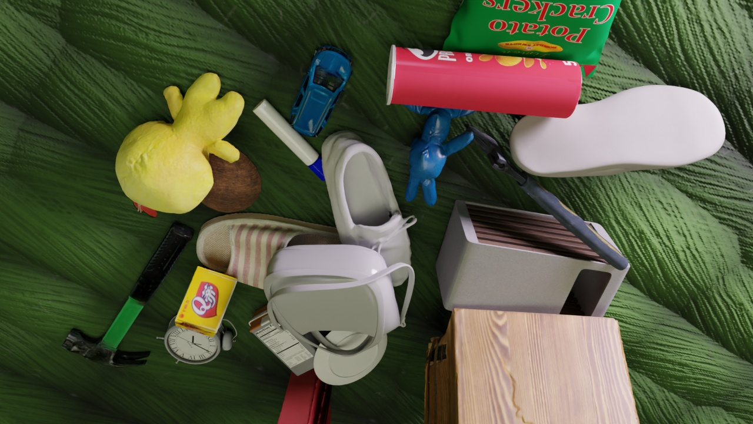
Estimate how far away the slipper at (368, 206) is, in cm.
75.2
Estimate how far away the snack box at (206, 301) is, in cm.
79.8
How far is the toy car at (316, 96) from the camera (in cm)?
68.4
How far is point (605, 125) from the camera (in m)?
0.669
